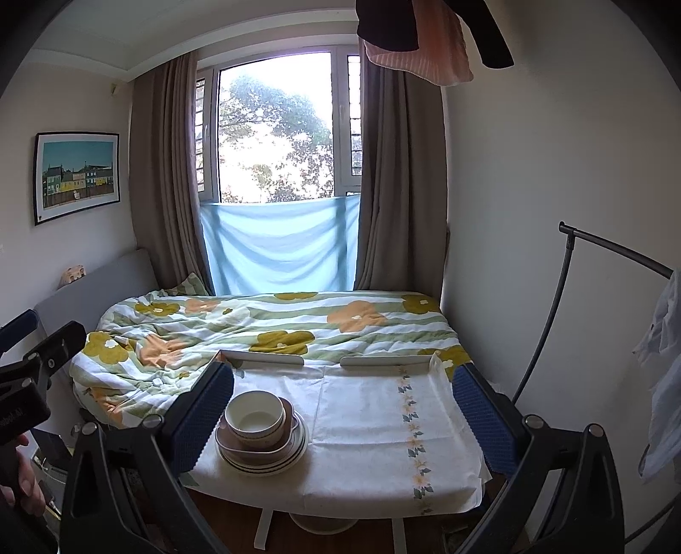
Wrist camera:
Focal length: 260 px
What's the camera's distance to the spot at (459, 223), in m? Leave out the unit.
1.313
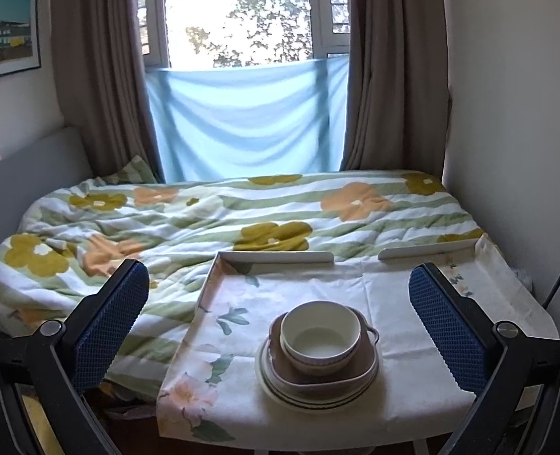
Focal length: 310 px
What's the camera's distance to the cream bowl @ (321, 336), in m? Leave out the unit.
0.439
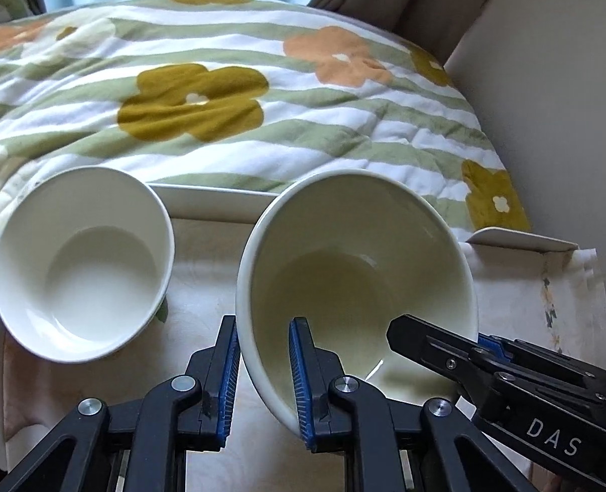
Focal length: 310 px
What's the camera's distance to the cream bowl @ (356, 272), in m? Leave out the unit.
0.160
